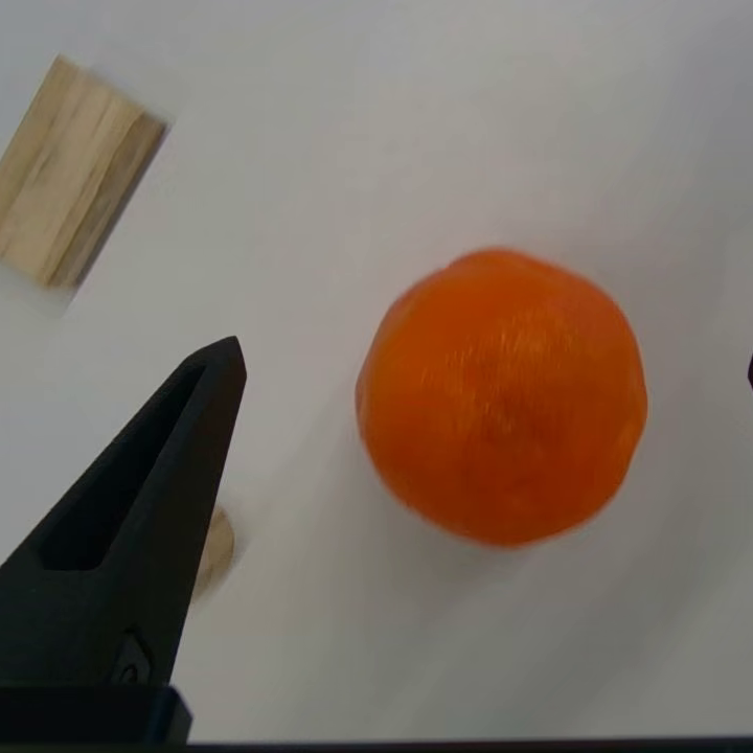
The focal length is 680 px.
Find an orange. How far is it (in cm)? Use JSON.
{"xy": [501, 397], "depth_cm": 14.1}
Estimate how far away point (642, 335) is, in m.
0.212
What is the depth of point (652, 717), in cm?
22.8
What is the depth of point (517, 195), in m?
0.208
